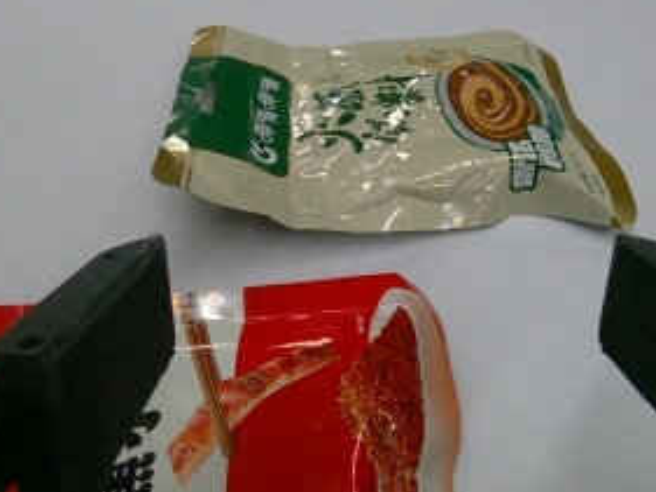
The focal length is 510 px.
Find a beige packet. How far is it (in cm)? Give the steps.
Pixel: (381, 136)
Edge pixels: (170, 127), (590, 134)
Size in pixels = √((590 - 170)² + (134 - 127)²) = 420 px
Real size ≈ 17.4 cm
Depth = focal length · real size / size in pixels = 510 · 17.4 / 420 = 21.1 cm
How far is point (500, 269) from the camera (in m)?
0.18
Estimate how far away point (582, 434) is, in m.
0.15
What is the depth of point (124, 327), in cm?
7.9
